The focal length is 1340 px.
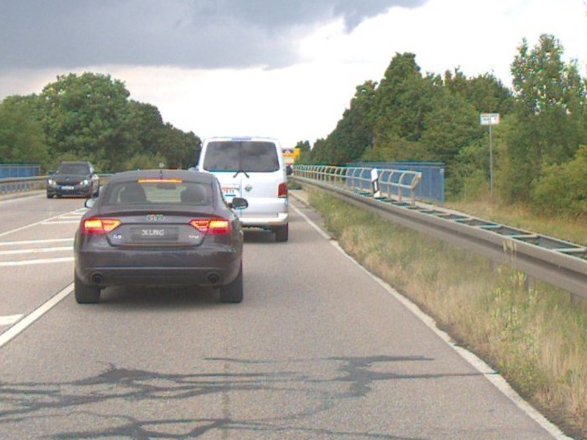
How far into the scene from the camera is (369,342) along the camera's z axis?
11.6 metres

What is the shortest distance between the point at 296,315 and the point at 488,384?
14.1ft

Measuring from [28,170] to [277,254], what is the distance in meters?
48.5

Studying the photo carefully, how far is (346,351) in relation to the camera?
36.1 ft

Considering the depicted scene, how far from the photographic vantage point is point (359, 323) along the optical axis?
42.0ft

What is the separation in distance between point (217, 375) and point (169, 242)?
163 inches

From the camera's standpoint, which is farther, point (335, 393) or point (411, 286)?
point (411, 286)

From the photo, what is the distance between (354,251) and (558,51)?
17.2 metres

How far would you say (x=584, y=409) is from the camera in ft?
27.0

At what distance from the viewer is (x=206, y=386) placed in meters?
9.46

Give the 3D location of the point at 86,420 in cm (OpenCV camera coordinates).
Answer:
(-124, 115, 810)

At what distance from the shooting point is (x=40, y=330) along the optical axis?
1231 cm

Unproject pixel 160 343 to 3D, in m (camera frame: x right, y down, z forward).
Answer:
(-1.14, 1.00, 11.48)

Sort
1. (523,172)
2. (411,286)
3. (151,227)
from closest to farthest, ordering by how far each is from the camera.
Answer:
(151,227) → (411,286) → (523,172)

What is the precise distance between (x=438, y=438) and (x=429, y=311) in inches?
237

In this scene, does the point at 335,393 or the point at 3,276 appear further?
the point at 3,276

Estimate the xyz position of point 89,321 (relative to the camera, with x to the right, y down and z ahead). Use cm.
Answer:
(-198, 94, 1307)

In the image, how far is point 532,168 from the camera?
36760mm

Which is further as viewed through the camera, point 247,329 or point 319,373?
point 247,329

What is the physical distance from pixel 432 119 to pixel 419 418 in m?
66.7

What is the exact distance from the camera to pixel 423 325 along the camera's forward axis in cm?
1272

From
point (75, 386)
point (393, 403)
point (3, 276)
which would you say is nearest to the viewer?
point (393, 403)

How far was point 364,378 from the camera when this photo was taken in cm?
972
